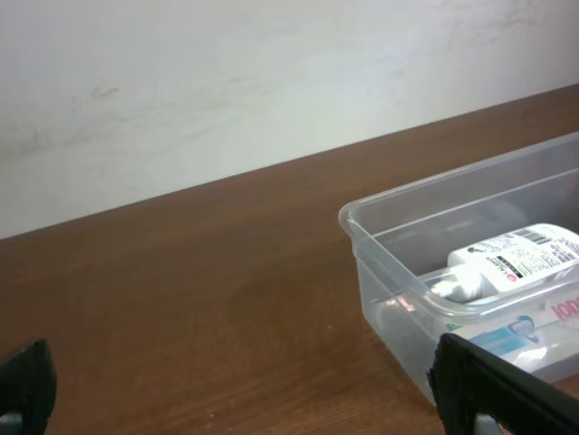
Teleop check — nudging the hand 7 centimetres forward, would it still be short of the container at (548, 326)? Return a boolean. True
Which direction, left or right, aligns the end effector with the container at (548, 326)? Right.
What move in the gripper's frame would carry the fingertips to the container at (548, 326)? Right: 18.7 centimetres, then down: 9.4 centimetres, then forward: 11.6 centimetres.
